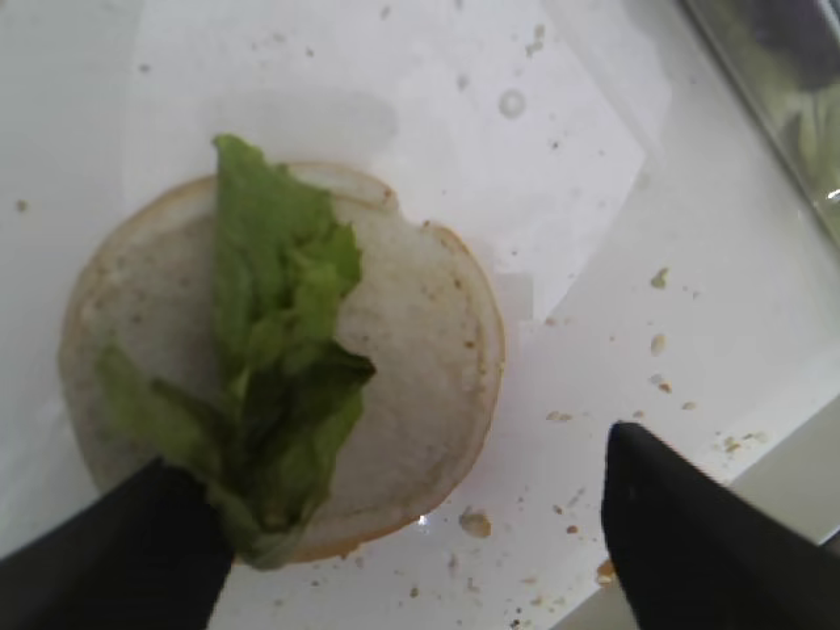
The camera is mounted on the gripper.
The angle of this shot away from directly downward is 19°.
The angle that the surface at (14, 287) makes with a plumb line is 90°.
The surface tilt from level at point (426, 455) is 3°.
